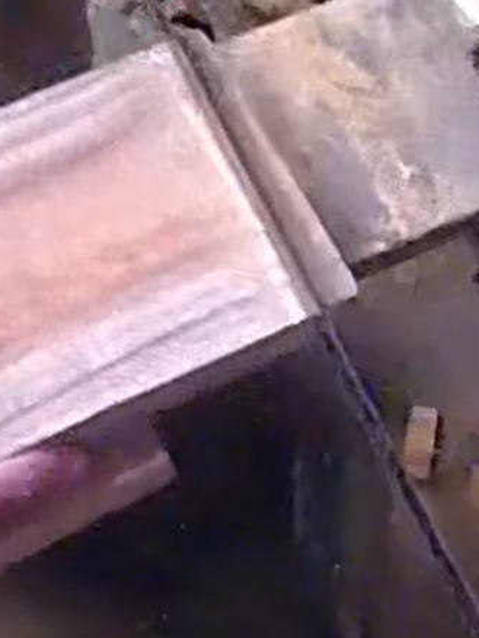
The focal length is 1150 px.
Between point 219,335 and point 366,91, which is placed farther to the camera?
point 366,91

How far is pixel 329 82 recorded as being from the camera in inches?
21.42

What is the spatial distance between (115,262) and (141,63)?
89 millimetres

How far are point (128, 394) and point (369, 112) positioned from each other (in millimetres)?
195

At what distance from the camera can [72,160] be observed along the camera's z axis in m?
0.461

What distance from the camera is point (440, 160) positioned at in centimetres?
52.4

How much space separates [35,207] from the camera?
454 mm

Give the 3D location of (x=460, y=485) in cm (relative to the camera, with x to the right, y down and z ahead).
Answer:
(18.5, 13.9, 94.6)

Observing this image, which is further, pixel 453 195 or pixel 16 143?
pixel 453 195

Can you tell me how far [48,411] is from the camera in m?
0.424

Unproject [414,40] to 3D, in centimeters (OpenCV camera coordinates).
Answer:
(8.5, -13.5, 55.2)

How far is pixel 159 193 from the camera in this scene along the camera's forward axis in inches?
17.95

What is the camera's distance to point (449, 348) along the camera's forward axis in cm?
101.6

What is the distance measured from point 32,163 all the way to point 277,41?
0.514 feet

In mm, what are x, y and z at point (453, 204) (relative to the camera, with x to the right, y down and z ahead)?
(97, -52, 512)

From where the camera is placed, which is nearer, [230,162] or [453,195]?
[230,162]

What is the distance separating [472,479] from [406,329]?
152 mm

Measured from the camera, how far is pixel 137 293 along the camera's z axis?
0.441 m

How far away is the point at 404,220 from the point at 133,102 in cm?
13.2

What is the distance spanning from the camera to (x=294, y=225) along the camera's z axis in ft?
1.463
